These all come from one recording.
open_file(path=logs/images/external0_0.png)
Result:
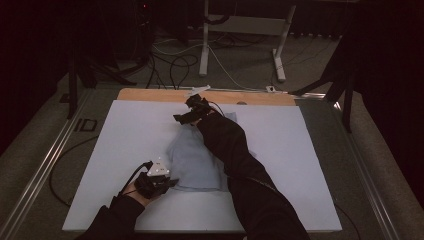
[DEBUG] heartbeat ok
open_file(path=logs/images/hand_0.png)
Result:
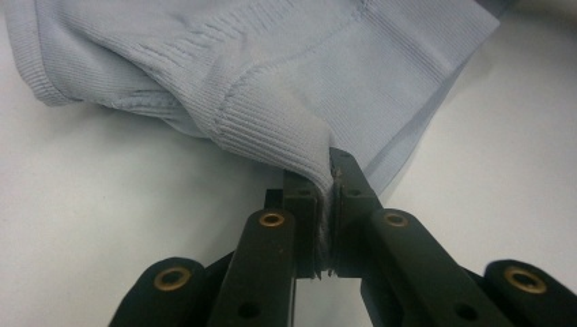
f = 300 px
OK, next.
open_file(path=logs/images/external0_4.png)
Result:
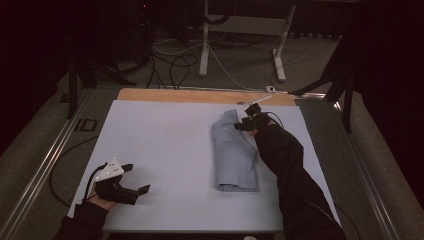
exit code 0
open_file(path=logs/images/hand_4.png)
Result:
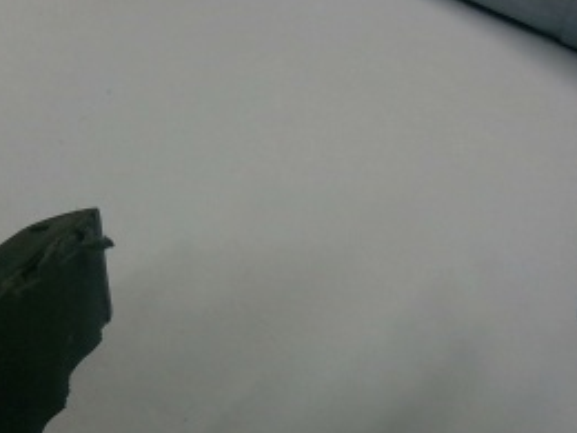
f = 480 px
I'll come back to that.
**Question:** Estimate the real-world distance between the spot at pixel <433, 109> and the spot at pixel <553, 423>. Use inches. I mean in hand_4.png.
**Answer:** ~5.4 inches

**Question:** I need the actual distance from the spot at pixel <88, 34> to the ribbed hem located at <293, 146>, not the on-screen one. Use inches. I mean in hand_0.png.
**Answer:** ~3.2 inches

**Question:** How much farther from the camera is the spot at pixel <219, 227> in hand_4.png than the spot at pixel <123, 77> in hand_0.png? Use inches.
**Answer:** 2.5 inches

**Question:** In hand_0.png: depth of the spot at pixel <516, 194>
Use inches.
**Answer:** ~5.4 inches

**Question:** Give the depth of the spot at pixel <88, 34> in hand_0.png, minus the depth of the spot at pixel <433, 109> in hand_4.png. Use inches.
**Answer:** -4.6 inches

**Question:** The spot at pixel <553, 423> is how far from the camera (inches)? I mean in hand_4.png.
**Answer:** ~5.3 inches

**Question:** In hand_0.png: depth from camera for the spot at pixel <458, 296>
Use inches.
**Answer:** ~2.0 inches

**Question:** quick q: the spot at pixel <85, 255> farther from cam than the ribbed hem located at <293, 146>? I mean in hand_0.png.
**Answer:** Yes

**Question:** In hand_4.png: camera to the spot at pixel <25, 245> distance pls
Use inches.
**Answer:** ~3.0 inches

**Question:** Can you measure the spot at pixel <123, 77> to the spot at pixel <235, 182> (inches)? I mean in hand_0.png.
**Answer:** ~2.4 inches

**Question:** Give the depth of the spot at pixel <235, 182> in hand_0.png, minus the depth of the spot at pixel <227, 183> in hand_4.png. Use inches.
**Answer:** -1.8 inches

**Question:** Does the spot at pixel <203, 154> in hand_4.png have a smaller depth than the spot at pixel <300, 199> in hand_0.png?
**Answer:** No

